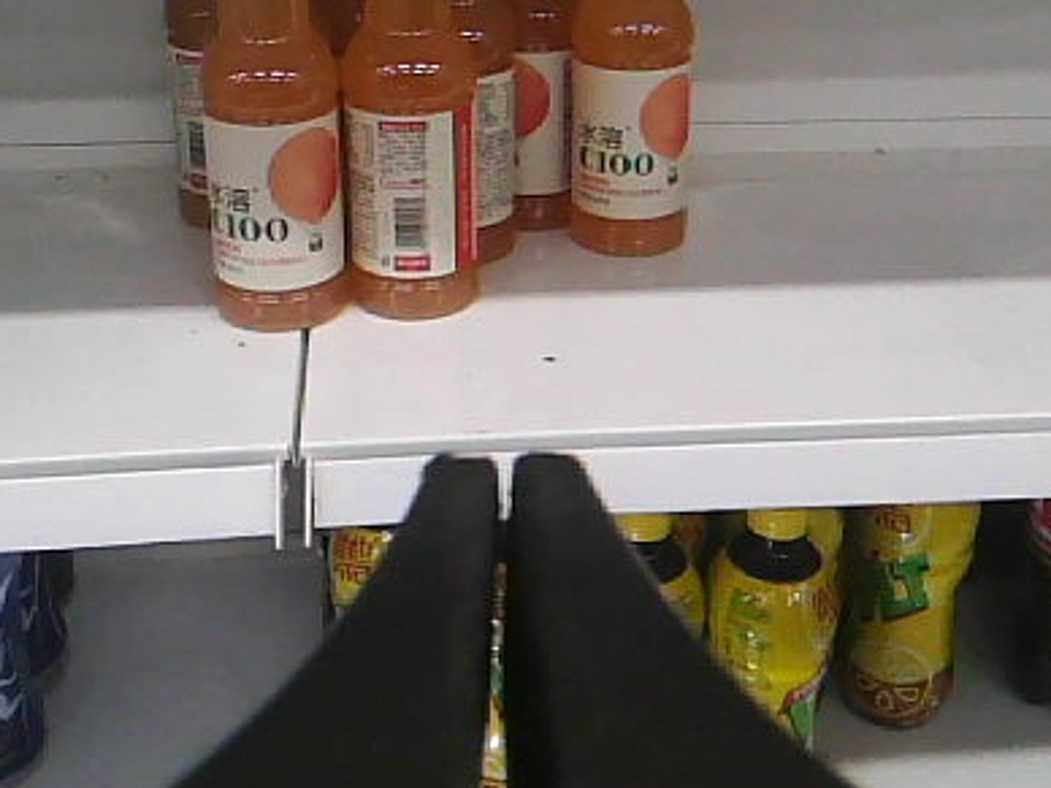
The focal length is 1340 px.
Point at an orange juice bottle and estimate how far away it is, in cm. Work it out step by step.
Location: (407, 58)
Edges: (345, 107), (473, 106)
Size in pixels = √((473 - 345)² + (107 - 106)²) = 128 px
True size ≈ 5.9 cm
Depth = focal length · true size / size in pixels = 1340 · 5.9 / 128 = 61.8 cm
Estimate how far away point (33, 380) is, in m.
0.60
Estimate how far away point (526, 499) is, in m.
0.11
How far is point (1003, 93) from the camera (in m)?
0.89
